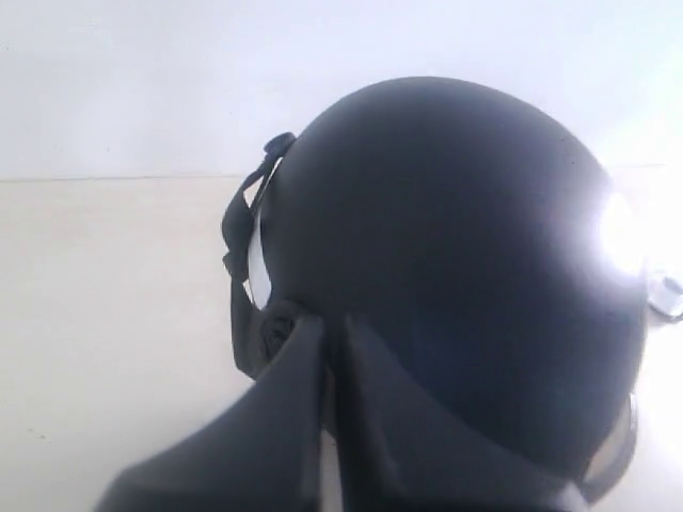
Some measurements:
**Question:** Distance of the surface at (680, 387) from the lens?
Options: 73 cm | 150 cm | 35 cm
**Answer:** 73 cm

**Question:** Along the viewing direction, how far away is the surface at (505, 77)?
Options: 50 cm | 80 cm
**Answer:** 80 cm

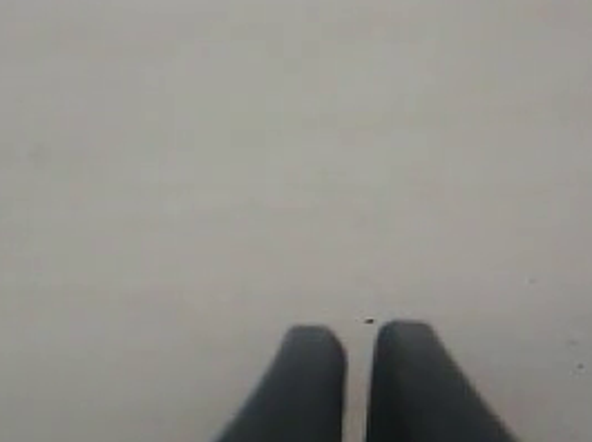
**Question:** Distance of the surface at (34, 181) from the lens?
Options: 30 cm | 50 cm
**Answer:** 50 cm

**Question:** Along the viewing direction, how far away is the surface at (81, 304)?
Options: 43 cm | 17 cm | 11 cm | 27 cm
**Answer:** 43 cm

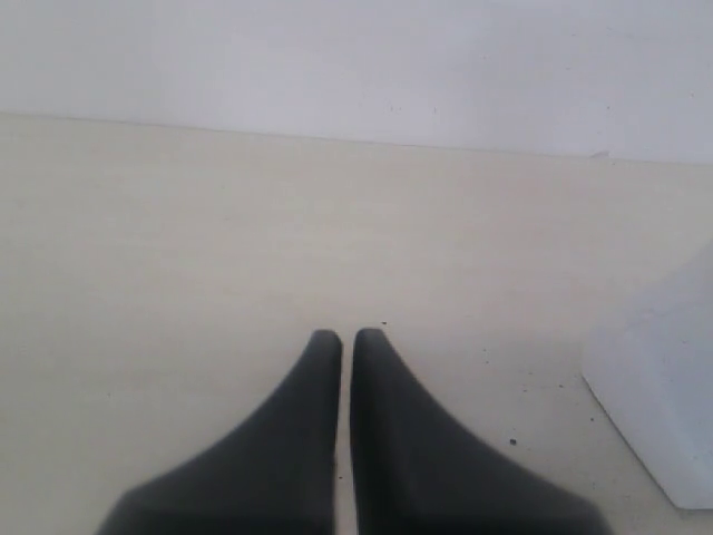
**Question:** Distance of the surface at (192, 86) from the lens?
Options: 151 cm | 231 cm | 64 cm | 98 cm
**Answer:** 64 cm

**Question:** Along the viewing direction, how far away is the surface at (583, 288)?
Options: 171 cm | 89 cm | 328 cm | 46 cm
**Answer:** 46 cm

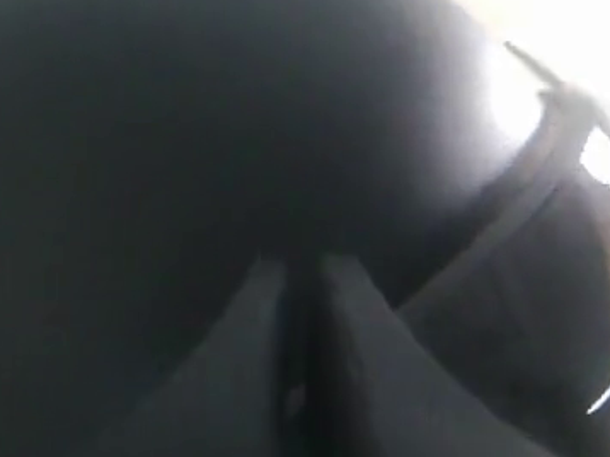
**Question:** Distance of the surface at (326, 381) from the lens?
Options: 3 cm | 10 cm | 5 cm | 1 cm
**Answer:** 10 cm

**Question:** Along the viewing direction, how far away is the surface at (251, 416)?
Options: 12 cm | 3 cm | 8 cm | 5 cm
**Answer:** 8 cm

